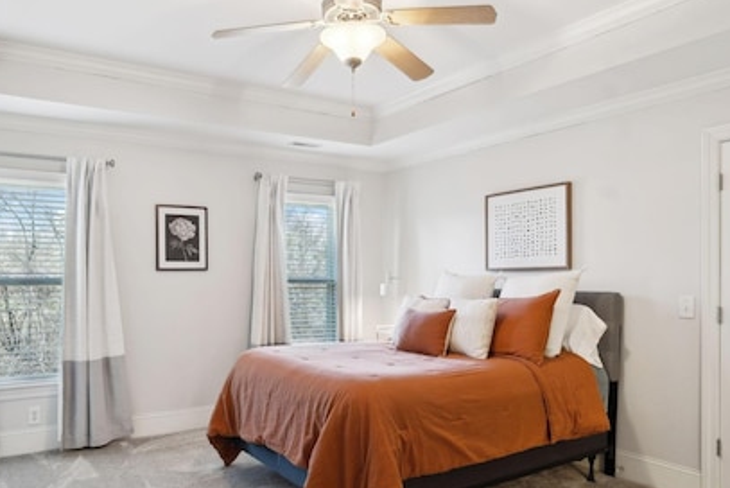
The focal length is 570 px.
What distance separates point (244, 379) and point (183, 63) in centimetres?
212

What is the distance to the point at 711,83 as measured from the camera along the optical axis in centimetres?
341

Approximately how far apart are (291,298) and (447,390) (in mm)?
2729

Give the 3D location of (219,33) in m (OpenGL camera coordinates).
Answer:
(-0.66, 0.93, -2.57)

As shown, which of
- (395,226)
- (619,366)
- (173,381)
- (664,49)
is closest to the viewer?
(664,49)

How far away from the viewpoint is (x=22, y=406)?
3850 mm

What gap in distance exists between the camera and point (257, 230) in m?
4.93

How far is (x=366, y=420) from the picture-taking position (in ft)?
8.09

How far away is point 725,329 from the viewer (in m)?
3.29

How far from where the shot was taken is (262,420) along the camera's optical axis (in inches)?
123

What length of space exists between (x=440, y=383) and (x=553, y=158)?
2.19m

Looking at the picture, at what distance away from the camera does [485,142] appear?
15.5ft

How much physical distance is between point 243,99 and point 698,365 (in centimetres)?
350

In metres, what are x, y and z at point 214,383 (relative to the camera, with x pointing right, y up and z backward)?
(-1.29, -1.19, -4.70)

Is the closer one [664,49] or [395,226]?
[664,49]

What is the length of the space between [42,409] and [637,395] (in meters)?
4.08

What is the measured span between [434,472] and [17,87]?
11.0ft

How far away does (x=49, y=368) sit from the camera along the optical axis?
405cm

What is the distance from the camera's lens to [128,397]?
4171 millimetres

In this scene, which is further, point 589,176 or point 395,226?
point 395,226

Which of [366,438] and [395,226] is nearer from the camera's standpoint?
[366,438]

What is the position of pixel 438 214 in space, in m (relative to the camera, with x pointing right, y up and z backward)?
(0.64, 0.25, -5.19)

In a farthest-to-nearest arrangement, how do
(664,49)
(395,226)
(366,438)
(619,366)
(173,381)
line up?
(395,226) → (173,381) → (619,366) → (664,49) → (366,438)
